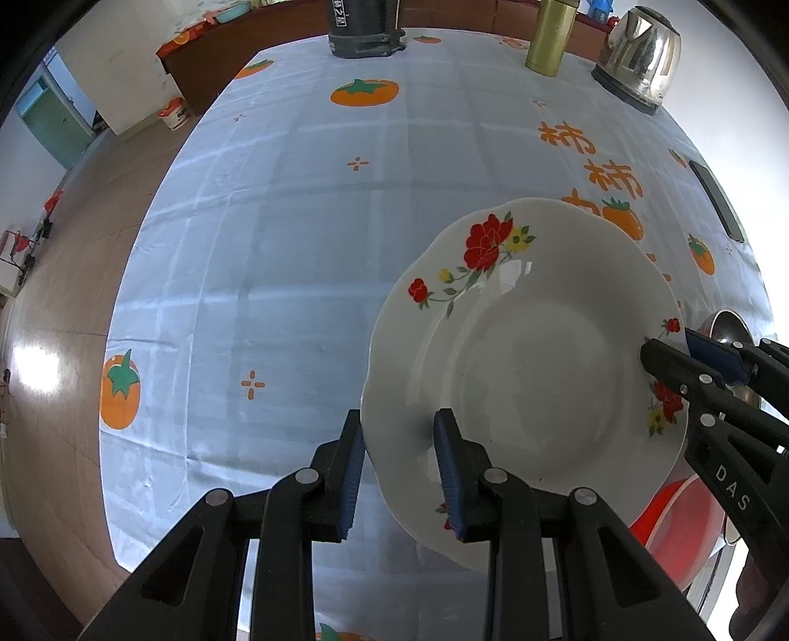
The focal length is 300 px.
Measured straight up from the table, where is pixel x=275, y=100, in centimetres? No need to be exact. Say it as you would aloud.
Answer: Zero centimetres.
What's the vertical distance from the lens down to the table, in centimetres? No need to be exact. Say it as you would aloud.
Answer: Twenty centimetres.
